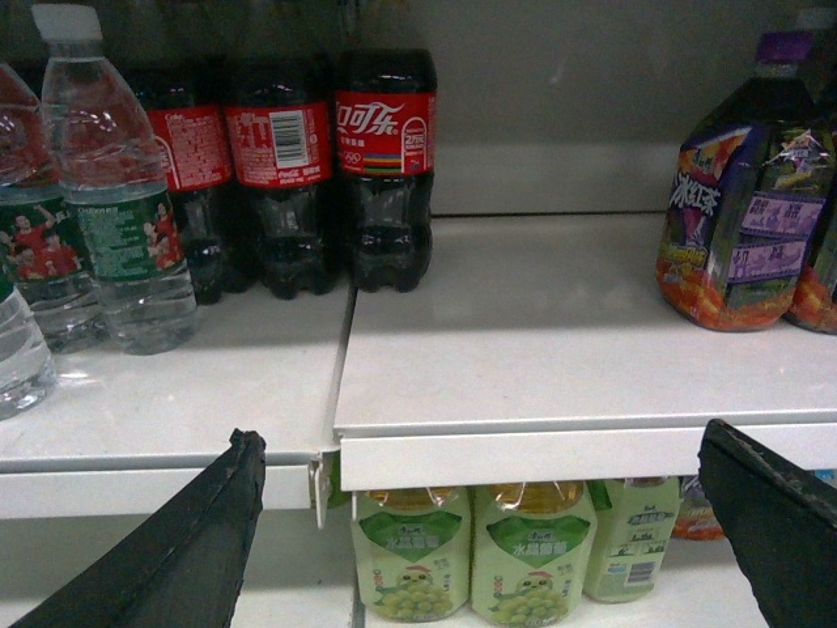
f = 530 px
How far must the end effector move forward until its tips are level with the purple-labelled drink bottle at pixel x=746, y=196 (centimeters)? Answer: 27.5 centimeters
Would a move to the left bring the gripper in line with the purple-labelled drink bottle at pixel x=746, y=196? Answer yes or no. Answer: No
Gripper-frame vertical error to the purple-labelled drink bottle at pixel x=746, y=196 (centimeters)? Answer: 3.0 centimeters down
